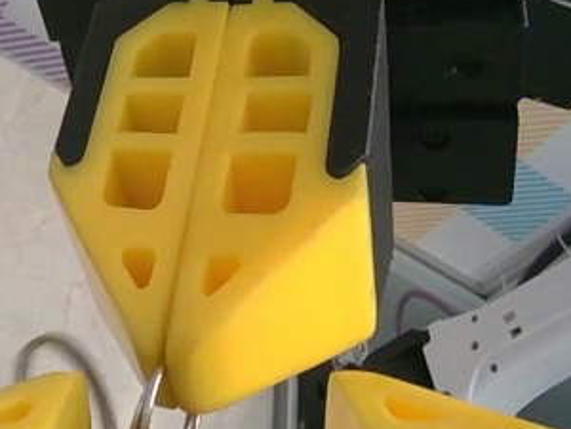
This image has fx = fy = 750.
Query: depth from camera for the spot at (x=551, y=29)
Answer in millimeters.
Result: About 228 mm.
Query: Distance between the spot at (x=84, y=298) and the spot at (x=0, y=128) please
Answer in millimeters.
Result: About 163 mm.
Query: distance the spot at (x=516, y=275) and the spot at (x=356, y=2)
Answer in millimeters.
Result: About 847 mm.
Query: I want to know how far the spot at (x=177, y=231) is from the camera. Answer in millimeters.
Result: About 107 mm.
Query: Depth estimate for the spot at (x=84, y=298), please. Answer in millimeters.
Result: About 558 mm.
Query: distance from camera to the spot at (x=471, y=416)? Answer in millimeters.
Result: About 82 mm.
